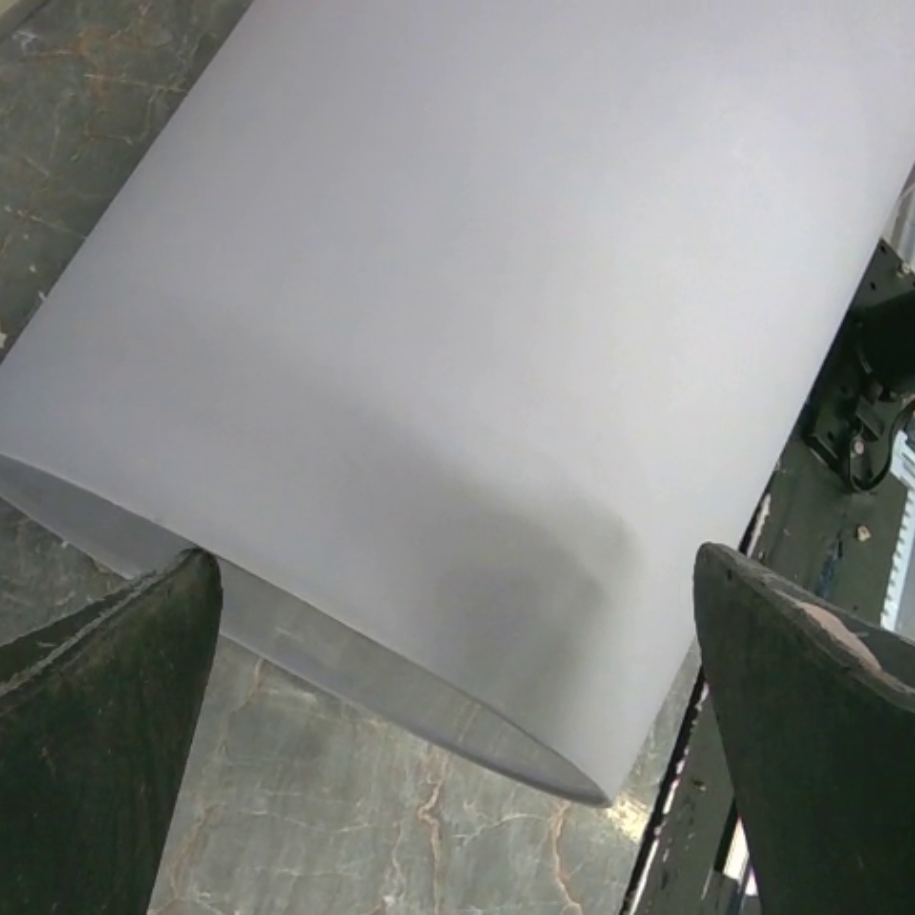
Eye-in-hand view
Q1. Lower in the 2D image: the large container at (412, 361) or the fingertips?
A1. the fingertips

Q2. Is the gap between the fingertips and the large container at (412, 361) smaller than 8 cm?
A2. yes

